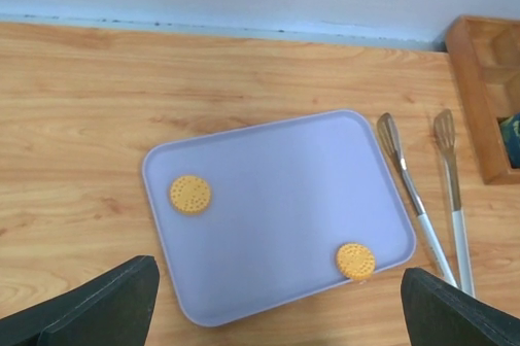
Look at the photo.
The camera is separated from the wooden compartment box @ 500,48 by 71.2cm.
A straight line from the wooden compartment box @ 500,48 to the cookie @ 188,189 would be 55.6cm long.
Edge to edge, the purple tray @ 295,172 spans 31.0cm.
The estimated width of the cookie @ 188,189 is 4.7cm.
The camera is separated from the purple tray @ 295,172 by 56.7cm.
